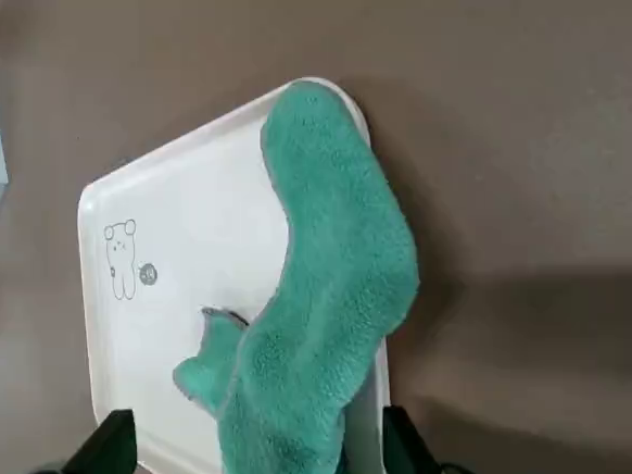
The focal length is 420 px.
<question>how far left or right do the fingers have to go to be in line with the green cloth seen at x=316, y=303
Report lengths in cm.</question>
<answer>right by 2.0cm</answer>
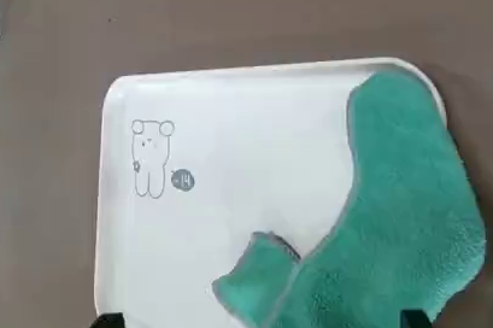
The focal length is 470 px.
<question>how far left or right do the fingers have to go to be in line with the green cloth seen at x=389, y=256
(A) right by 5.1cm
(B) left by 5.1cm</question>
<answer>(A) right by 5.1cm</answer>
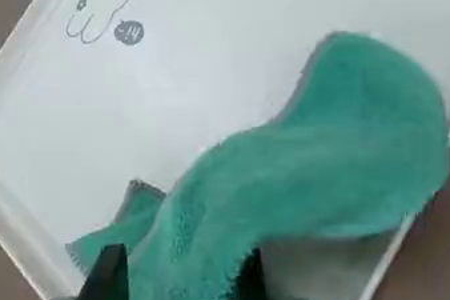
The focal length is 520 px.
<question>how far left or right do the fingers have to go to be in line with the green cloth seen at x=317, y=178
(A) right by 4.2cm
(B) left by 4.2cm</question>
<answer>(A) right by 4.2cm</answer>
